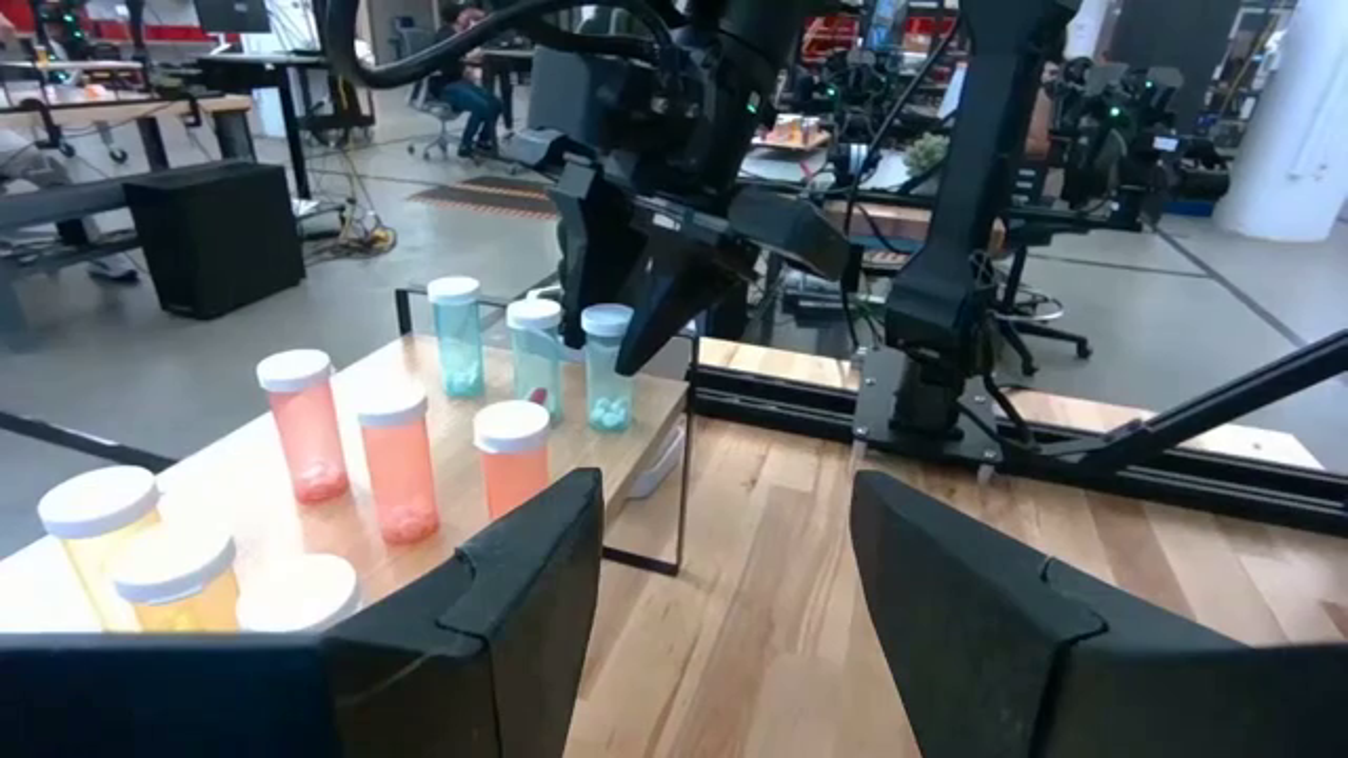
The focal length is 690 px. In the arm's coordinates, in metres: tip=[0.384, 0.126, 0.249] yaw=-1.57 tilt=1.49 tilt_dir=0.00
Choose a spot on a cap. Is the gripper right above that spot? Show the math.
Cap: pixel (106, 497)
Where the gripper would land: below the image
Gap right in the image: about -0.172 m
Gap up in the image: about 0.068 m
Image right, in the arm's axes = (cos(yaw), sin(yaw)) = (cos(-1.57), sin(-1.57)) = (0.001, -1.000)
Image up, in the arm's axes = (-sin(yaw), cos(yaw)) = (1.000, 0.001)
Move = gap right * image right + gap up * image up = -0.172 * (0.001, -1.000) + 0.068 * (1.000, 0.001) = (0.068, 0.172) m
New position = tip + move = (0.384, 0.126) + (0.068, 0.172) = (0.452, 0.298) m
Distance to move = sqrt(0.068^2 + 0.172^2) = 0.185 m
Lined up (within 0.02 m)? 0.185 >= 0.02, so no
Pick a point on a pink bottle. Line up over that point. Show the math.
Pink bottle: pixel (291, 371)
Where the gripper would land: below the image
Gap right in the image: about -0.163 m
Gap up in the image: about 0.154 m
Image right, in the arm's axes = (cos(yaw), sin(yaw)) = (cos(-1.57), sin(-1.57)) = (0.001, -1.000)
Image up, in the arm's axes = (-sin(yaw), cos(yaw)) = (1.000, 0.001)
Move = gap right * image right + gap up * image up = -0.163 * (0.001, -1.000) + 0.154 * (1.000, 0.001) = (0.154, 0.163) m
New position = tip + move = (0.384, 0.126) + (0.154, 0.163) = (0.538, 0.289) m
Distance to move = sqrt(0.154^2 + 0.163^2) = 0.224 m
Lined up to begin with (within 0.02 m)? 0.224 >= 0.02, so no
